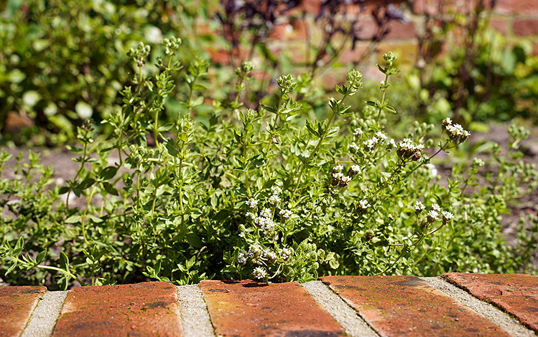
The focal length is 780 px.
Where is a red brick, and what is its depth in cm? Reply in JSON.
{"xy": [392, 29], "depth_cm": 265.0}
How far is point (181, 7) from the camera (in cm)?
234.0
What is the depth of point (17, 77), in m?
2.146
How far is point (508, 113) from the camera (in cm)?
259.8
